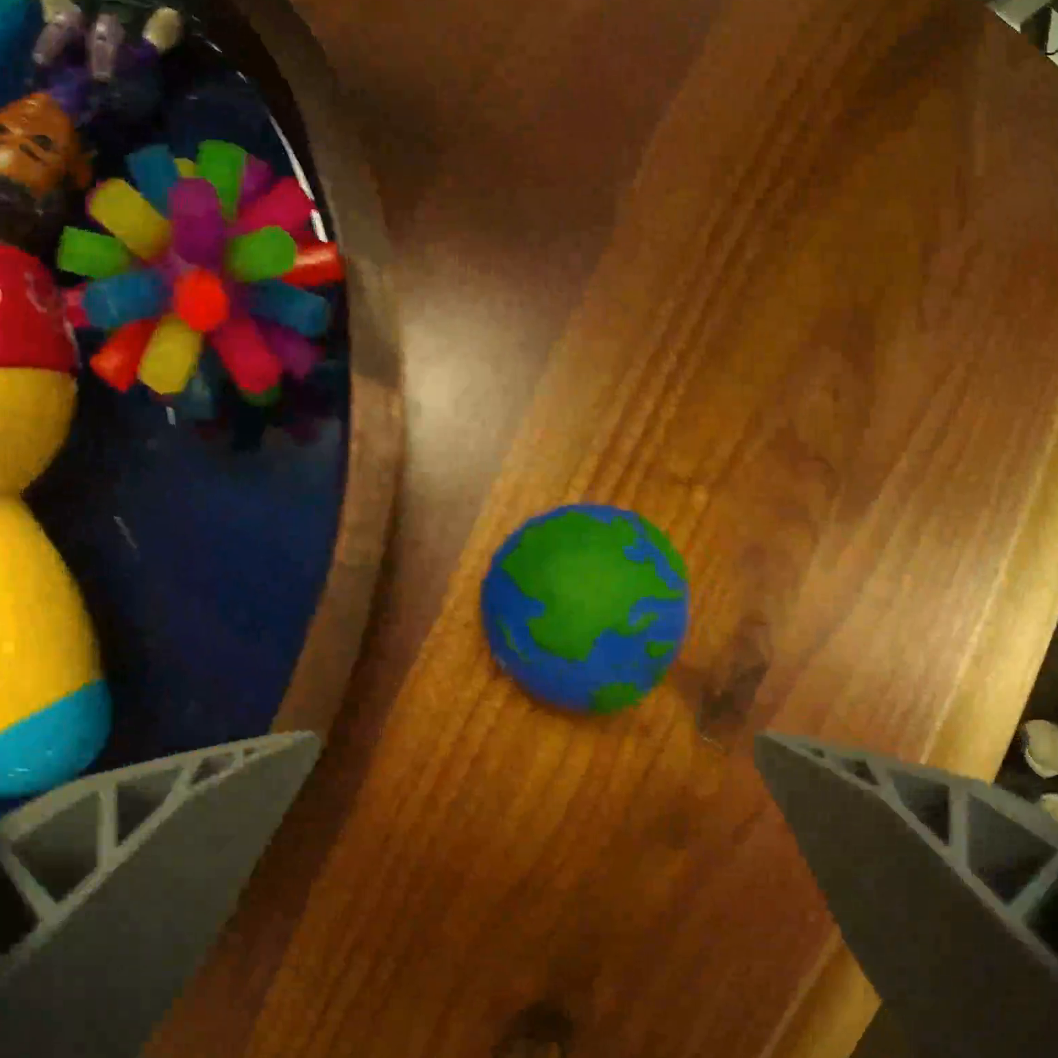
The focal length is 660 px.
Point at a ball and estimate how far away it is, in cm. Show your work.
Location: (586, 585)
Edge pixels: (538, 698), (631, 511)
Apparent span = √((631 − 538)² + (698 − 511)²) = 209 px
Real span ≈ 6.0 cm
Depth = focal length × real span ÷ apparent span = 660 × 6.0 ÷ 209 = 18.9 cm
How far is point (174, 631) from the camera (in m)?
0.206
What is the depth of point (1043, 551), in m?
0.279
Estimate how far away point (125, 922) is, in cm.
6.6
